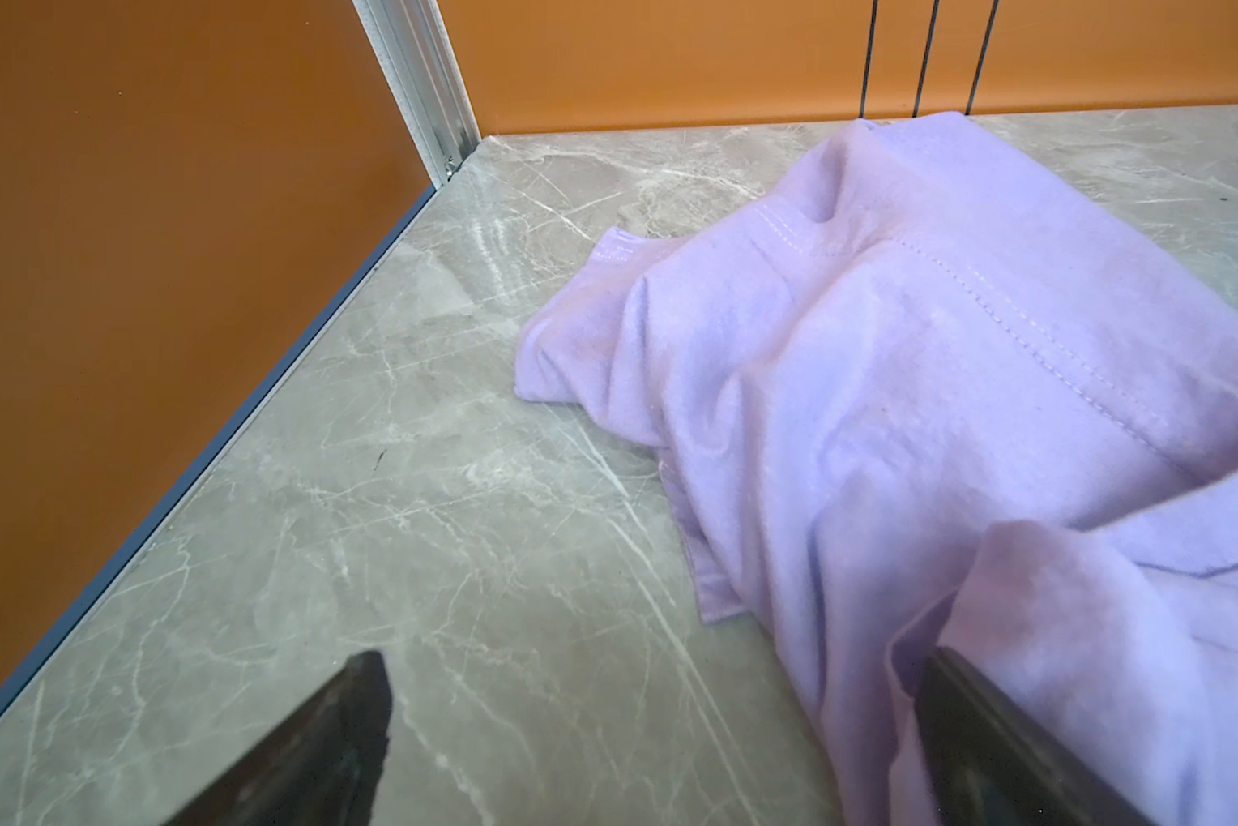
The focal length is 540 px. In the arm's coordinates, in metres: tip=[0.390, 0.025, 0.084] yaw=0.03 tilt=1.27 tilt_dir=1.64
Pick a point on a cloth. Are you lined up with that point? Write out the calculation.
Cloth: pixel (987, 444)
Spot straight below the gripper: (687, 782)
Error right in the picture ≈ 0.086 m
Error up in the picture ≈ 0.057 m
Picture right, in the arm's axes = (cos(yaw), sin(yaw)) = (cos(0.03), sin(0.03)) = (1.000, 0.030)
Picture up, in the arm's axes = (-sin(yaw), cos(yaw)) = (-0.030, 1.000)
Move = error right × picture right + error up × picture up = 0.086 × (1.000, 0.030) + 0.057 × (-0.030, 1.000) = (0.084, 0.060) m
New position = tip + move = (0.390, 0.025) + (0.084, 0.060) = (0.474, 0.085) m
Distance to move = √(0.084² + 0.060²) = 0.103 m
Lined up (within 0.02 m)? 0.103 ≥ 0.02, so no
